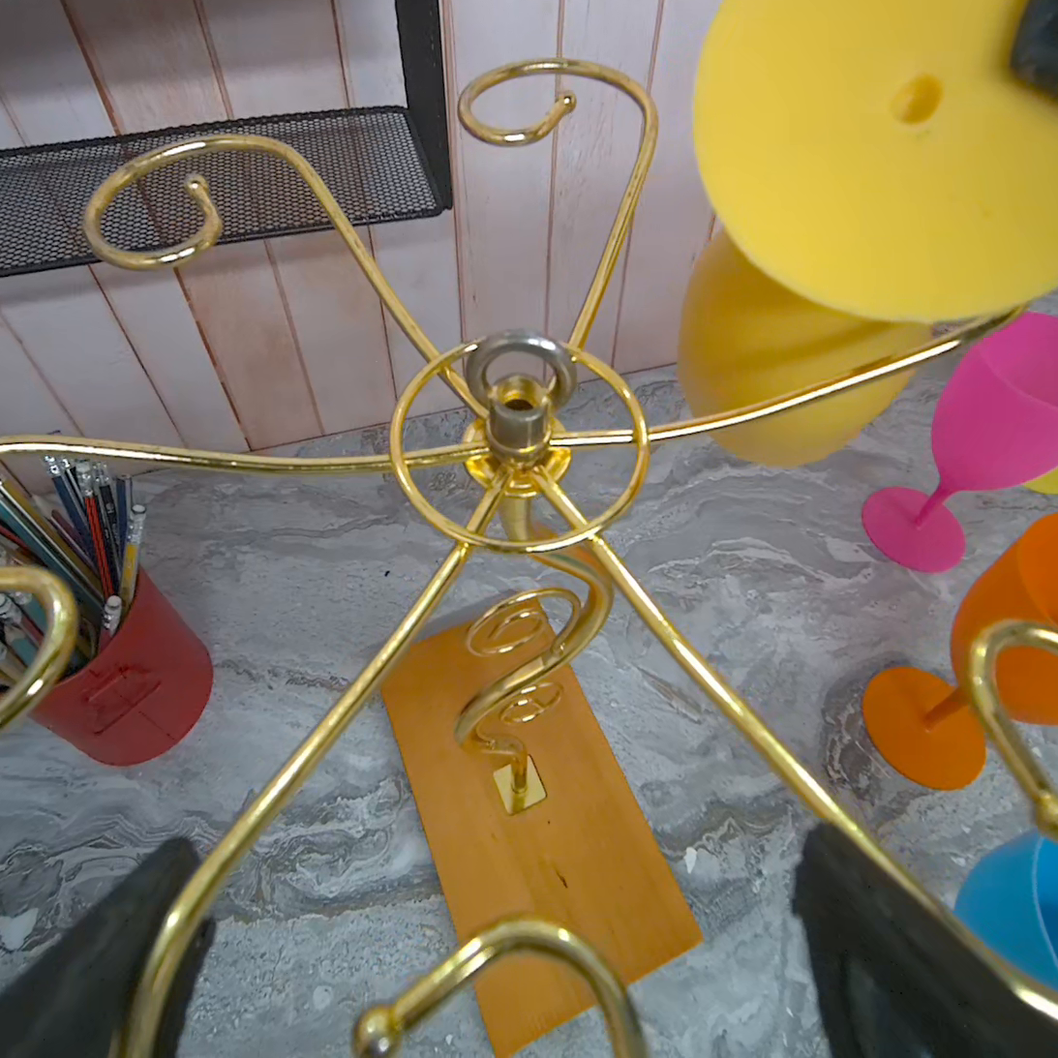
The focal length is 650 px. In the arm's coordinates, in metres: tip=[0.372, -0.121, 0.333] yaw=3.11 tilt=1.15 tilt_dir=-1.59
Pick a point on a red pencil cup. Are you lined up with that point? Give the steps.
Red pencil cup: pixel (124, 692)
Spot straight below the gripper: (505, 1009)
Gap right in the picture: about -0.210 m
Gap up in the picture: about 0.133 m
Picture right, in the arm's axes = (cos(yaw), sin(yaw)) = (cos(3.11), sin(3.11)) = (-1.000, 0.032)
Picture up, in the arm's axes = (-sin(yaw), cos(yaw)) = (-0.032, -1.000)
Move = gap right * picture right + gap up * picture up = -0.210 * (-1.000, 0.032) + 0.133 * (-0.032, -1.000) = (0.206, -0.140) m
Target = tip + move = (0.372, -0.121) + (0.206, -0.140) = (0.578, -0.261) m
Distance to move = sqrt(0.206^2 + (-0.140)^2) = 0.249 m
Lined up (within 0.02 m)? 0.249 >= 0.02, so no
